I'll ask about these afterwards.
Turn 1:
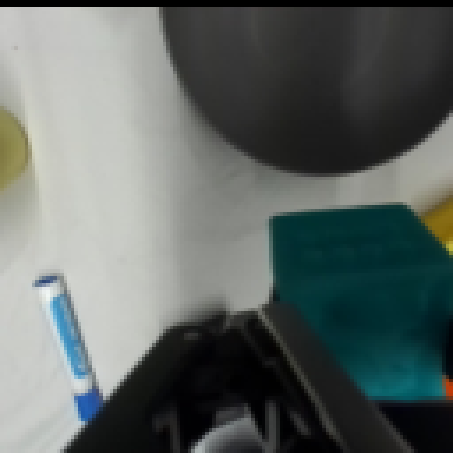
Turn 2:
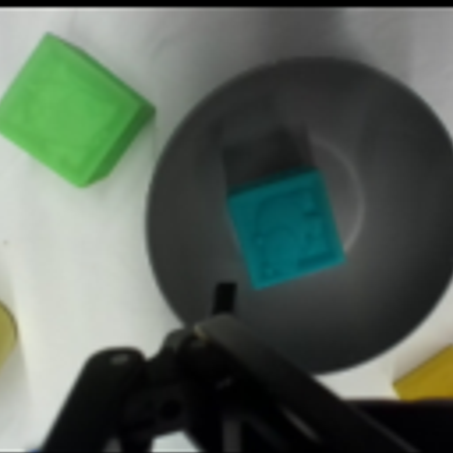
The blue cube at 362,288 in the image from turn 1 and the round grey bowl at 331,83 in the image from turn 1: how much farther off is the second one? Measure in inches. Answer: 6.2 inches
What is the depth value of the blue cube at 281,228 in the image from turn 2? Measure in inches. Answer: 9.5 inches
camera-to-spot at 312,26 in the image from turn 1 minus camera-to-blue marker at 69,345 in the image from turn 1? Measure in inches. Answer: -2.5 inches
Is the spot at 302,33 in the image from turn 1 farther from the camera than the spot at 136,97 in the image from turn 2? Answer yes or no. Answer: Yes
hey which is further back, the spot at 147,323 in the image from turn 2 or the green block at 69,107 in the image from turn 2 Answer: The spot at 147,323 in the image from turn 2
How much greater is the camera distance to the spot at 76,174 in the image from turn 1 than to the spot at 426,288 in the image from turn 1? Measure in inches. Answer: 7.5 inches
